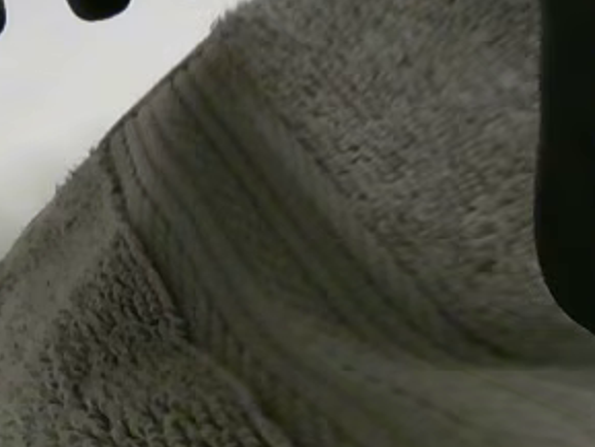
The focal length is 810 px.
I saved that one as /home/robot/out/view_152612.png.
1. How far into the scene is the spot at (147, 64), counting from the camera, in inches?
15.3 inches
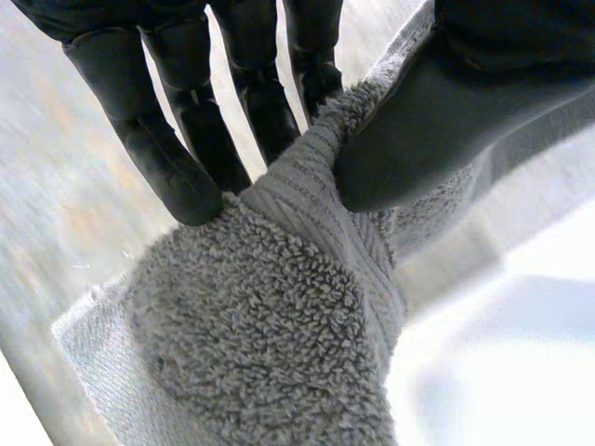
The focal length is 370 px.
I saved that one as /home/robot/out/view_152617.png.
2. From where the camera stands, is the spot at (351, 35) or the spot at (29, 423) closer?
the spot at (29, 423)
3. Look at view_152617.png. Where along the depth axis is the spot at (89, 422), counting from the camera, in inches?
21.8 inches
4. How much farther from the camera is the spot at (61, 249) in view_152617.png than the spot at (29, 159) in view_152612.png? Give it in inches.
8.5 inches
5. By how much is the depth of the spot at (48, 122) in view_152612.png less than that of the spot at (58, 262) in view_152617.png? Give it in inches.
7.7 inches
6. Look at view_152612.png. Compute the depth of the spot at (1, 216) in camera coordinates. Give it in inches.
12.5 inches
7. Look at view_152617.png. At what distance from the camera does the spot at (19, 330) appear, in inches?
21.4 inches
